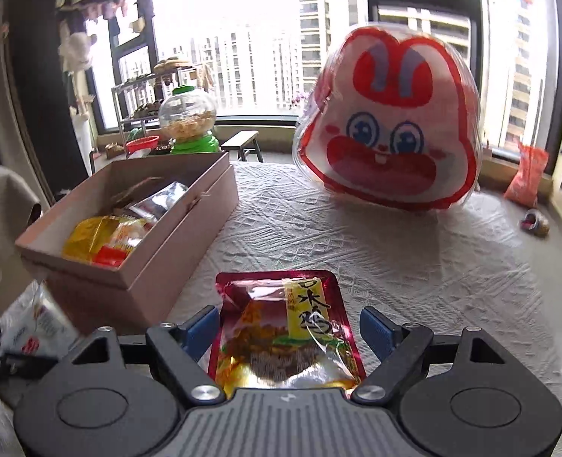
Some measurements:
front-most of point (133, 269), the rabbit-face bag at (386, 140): point (133, 269)
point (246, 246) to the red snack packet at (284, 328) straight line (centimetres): 11.5
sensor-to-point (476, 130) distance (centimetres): 23.1
